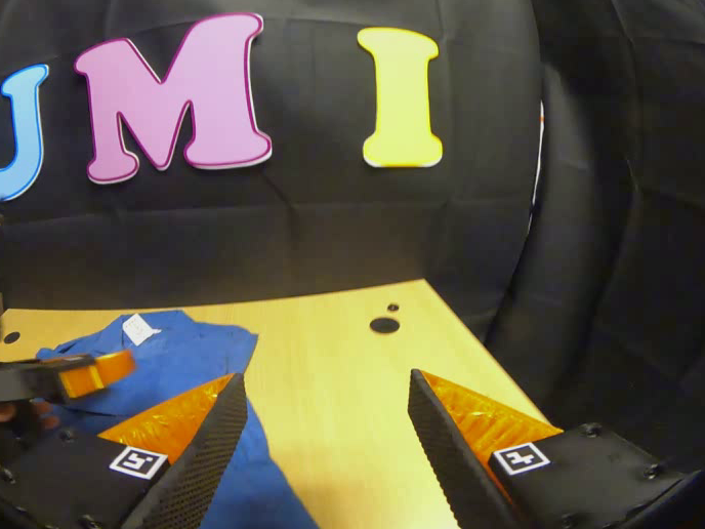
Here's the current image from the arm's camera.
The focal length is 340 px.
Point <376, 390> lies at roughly 0.470 m from the camera.
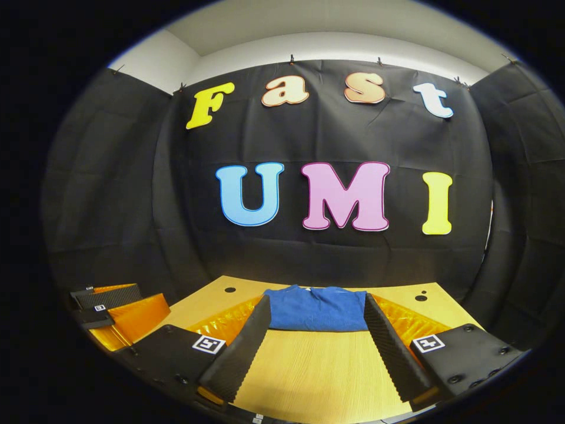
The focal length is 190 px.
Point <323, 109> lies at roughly 0.718 m from the camera.
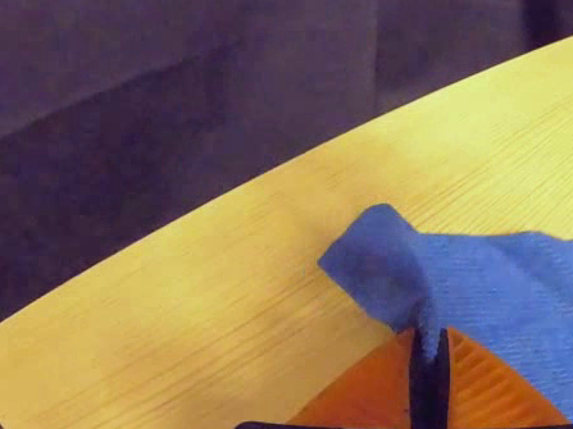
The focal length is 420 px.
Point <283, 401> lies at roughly 0.162 m from the camera.
